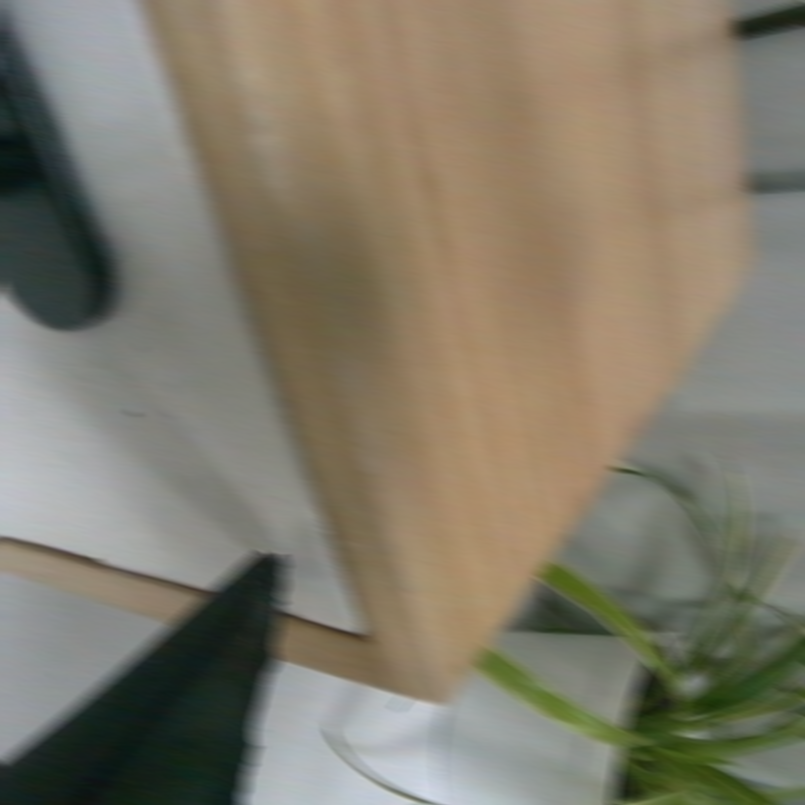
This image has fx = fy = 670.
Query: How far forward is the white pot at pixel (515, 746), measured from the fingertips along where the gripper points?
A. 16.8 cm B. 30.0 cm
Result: A.
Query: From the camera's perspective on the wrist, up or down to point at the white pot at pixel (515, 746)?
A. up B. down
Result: B.
